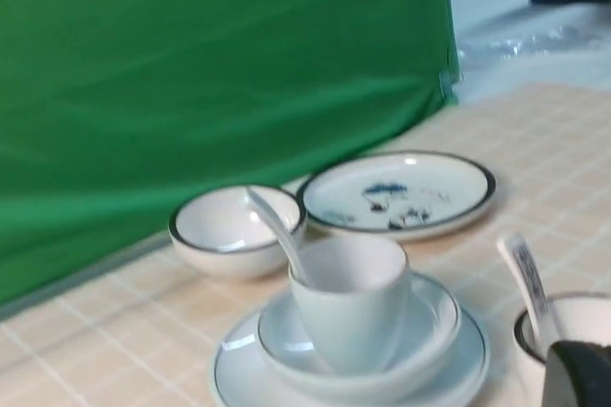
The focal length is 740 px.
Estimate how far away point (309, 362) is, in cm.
48.1
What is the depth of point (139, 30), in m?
0.666
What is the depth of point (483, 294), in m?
0.559
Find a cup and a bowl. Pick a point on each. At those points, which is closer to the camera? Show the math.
Cup: at (356, 263), depth ≈ 47.7 cm
Bowl: at (243, 259), depth ≈ 56.7 cm
Depths: 47.7 < 56.7
Closer to the camera: cup
